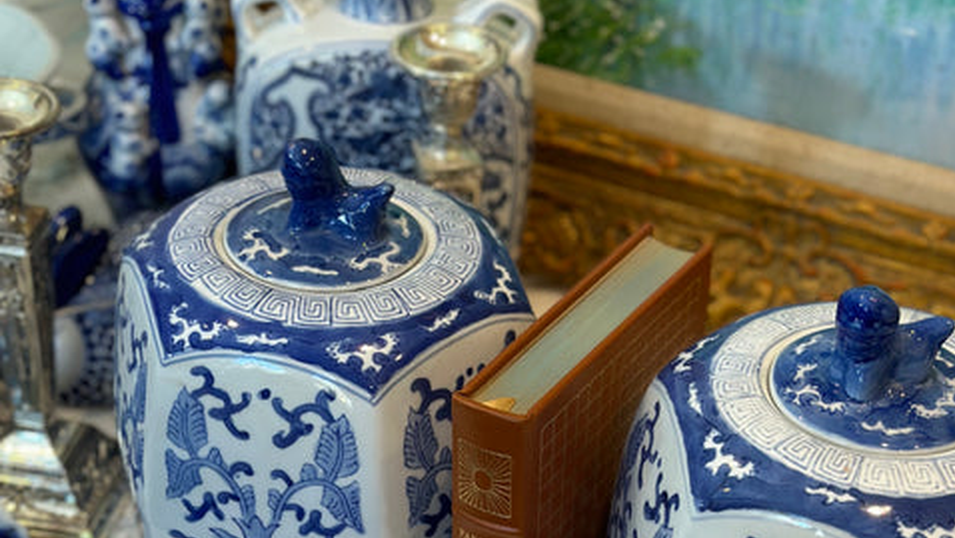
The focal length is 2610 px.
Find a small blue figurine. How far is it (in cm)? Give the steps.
Location: (882, 347)
Endpoints: (836, 335), (934, 359)
Size in pixels = sqrt((934 - 836)**2 + (359 - 335)**2) = 101 px
Real size ~ 4.0 cm
Depth = focal length * real size / size in pixels = 2610 * 4.0 / 101 = 103.4 cm
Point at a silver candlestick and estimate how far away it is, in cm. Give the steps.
Location: (448, 101)
Endpoints: (446, 23), (452, 195)
Size in pixels = sqrt((452 - 446)**2 + (195 - 23)**2) = 172 px
Real size ~ 8.4 cm
Depth = focal length * real size / size in pixels = 2610 * 8.4 / 172 = 127.5 cm
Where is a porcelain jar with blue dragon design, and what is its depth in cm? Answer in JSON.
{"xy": [308, 441], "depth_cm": 107.2}
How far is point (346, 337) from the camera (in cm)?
107.1
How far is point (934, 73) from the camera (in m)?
1.331
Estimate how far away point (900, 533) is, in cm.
99.0
